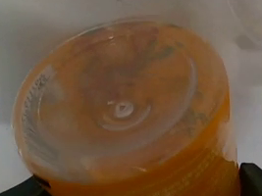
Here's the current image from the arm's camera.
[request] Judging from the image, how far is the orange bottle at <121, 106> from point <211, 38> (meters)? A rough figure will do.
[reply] about 0.06 m
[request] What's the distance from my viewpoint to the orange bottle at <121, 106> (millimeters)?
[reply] about 108 mm
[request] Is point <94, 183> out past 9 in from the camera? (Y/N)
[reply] N
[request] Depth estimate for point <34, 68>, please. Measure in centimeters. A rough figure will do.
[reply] about 13 cm
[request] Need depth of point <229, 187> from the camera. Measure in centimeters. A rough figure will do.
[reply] about 12 cm
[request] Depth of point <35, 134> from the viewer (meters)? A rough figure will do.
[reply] about 0.11 m
